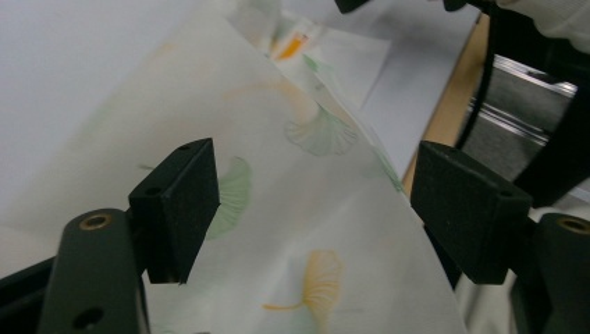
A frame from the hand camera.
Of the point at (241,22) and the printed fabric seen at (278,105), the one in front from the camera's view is the printed fabric seen at (278,105).
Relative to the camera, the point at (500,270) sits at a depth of 78 mm.
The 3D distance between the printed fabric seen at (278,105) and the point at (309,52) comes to 83 mm.
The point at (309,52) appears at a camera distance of 316 mm.
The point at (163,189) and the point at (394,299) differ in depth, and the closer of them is the point at (163,189).
